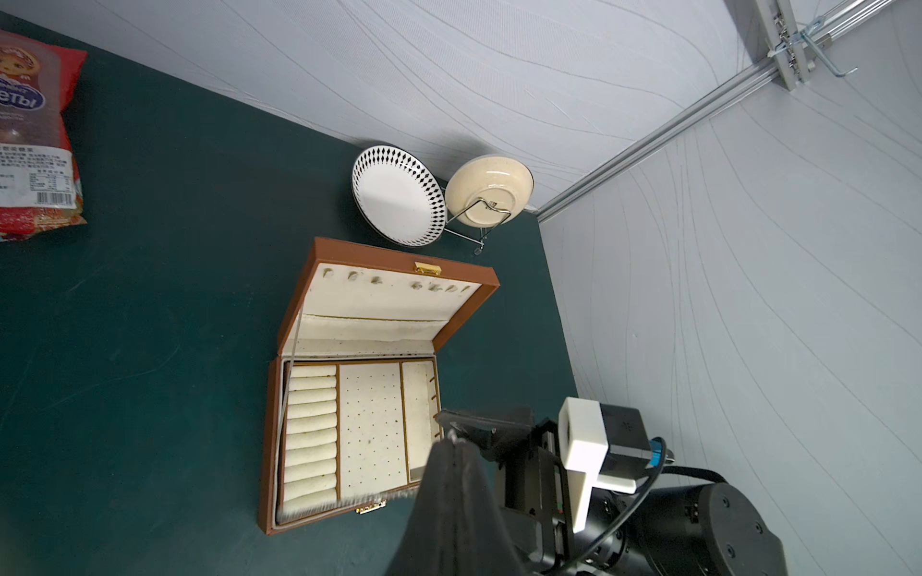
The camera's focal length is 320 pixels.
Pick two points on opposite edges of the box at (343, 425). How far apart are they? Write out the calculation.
Real size ≈ 29.3 cm
Opposite edges: (306, 523), (409, 254)
Size in pixels = √((409 − 306)² + (523 − 254)²) = 288 px
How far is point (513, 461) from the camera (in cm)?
26.0
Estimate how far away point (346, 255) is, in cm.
30.6
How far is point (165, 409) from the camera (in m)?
0.354
